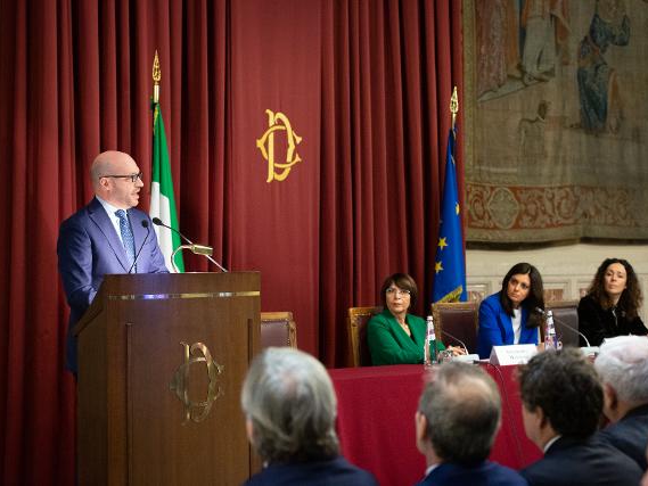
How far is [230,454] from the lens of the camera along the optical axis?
11.6ft

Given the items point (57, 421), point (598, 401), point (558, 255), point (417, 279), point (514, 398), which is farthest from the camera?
point (558, 255)

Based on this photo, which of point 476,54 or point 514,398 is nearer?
point 514,398

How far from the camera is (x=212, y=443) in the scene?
3485 mm

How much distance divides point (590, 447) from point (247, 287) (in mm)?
1608

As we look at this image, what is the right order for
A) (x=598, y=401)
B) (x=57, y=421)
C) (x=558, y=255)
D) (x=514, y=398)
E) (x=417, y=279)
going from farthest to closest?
(x=558, y=255) → (x=417, y=279) → (x=57, y=421) → (x=514, y=398) → (x=598, y=401)

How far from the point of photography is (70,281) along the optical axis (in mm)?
4201

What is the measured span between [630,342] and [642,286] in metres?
6.14

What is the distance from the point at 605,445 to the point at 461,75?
17.5ft

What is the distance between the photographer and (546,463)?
2.35 m

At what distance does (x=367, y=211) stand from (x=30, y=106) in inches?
99.9

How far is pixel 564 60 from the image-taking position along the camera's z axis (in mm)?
8363

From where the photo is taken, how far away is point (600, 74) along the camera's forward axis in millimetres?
8534

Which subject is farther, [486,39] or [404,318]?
[486,39]

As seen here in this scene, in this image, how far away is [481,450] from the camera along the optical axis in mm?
2130

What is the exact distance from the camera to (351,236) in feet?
22.1

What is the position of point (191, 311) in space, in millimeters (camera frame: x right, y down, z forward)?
(-492, 254, 3477)

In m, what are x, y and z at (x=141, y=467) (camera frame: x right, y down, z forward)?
(-0.66, 0.81, 3.37)

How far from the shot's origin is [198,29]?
6.11m

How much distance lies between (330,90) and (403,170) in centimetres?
84

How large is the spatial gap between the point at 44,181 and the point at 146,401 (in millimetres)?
2407

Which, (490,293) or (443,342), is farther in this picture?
(490,293)

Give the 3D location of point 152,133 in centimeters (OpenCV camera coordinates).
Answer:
(-108, -69, 588)
